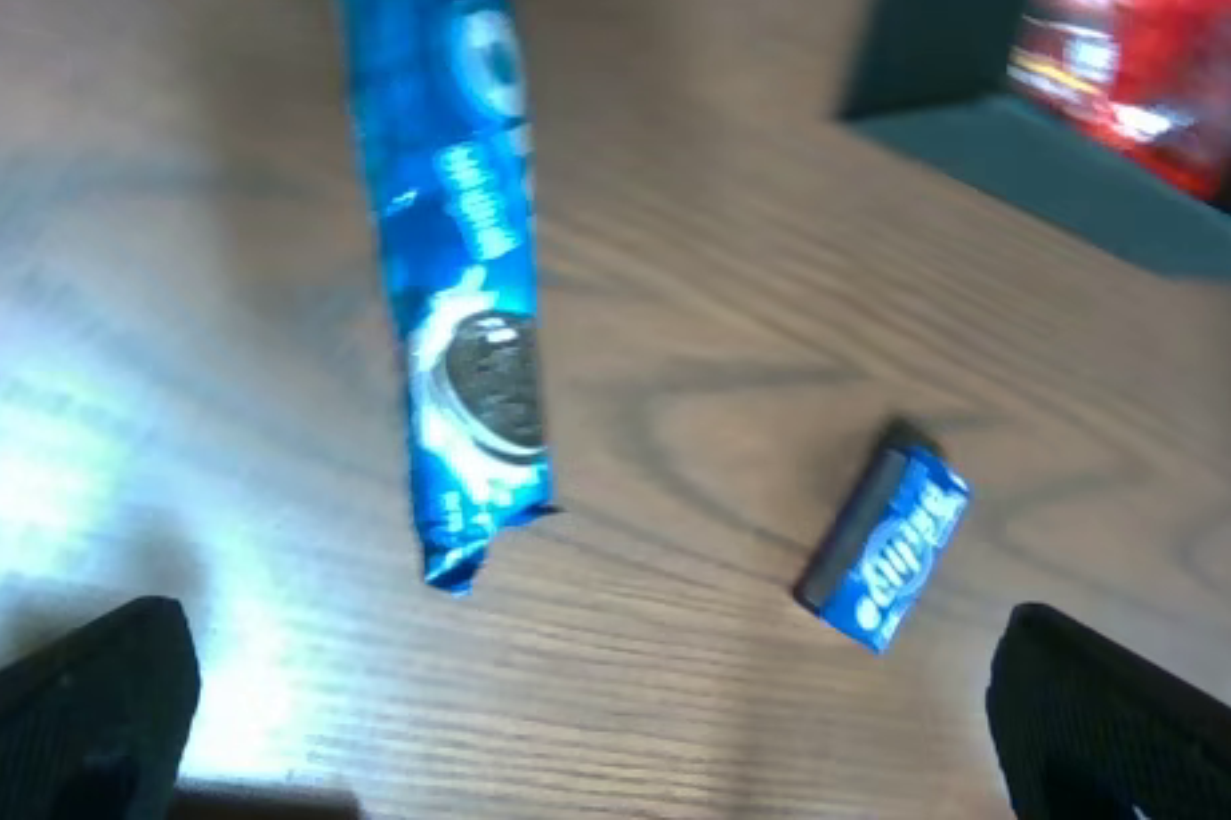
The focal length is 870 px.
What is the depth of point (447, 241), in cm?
23.4
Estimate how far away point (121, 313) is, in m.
0.24
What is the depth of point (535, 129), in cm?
27.9
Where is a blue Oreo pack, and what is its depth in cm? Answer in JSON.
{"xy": [433, 54], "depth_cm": 22.6}
